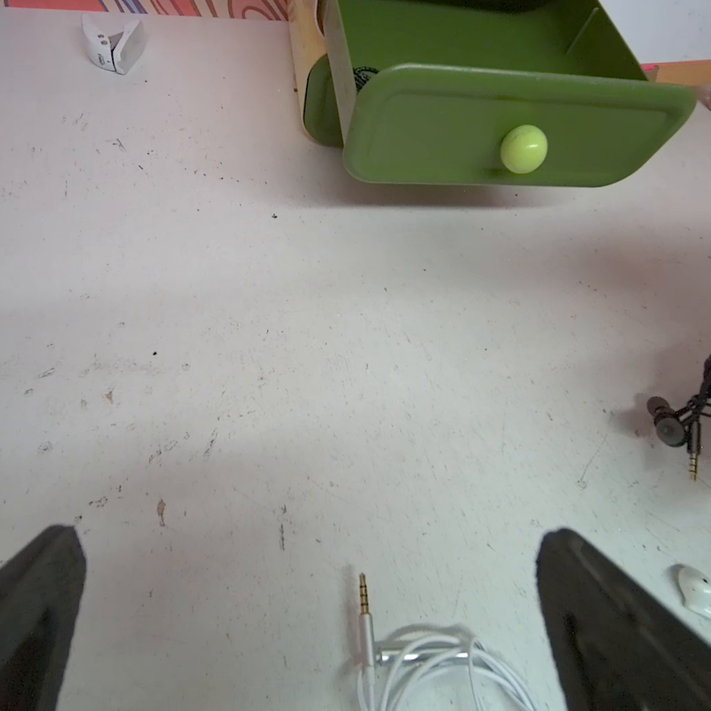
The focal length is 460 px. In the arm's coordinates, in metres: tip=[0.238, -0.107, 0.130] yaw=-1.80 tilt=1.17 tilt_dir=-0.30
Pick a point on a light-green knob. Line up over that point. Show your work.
Light-green knob: at (524, 149)
Spot straight below the gripper: (276, 626)
Gap right in the picture ≈ 0.115 m
Gap up in the picture ≈ 0.191 m
Picture right, in the arm's axes = (cos(yaw), sin(yaw)) = (cos(-1.80), sin(-1.80)) = (-0.227, -0.974)
Picture up, in the arm's axes = (-sin(yaw), cos(yaw)) = (0.974, -0.227)
Move = gap right × picture right + gap up × picture up = 0.115 × (-0.227, -0.974) + 0.191 × (0.974, -0.227) = (0.160, -0.155) m
Goal = tip + move = (0.238, -0.107) + (0.160, -0.155) = (0.398, -0.262) m
Length of the move = √(0.160² + (-0.155)²) = 0.223 m
Already lined up (within 0.02 m)? 0.223 ≥ 0.02, so no
